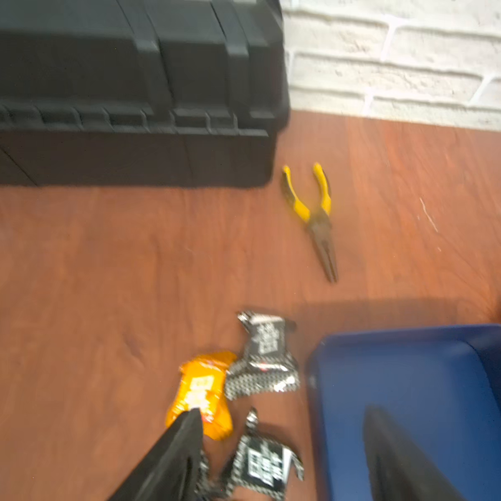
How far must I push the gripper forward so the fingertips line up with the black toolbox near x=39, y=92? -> 8.6in
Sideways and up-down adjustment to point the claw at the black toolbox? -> Left 8.6in, up 3.8in
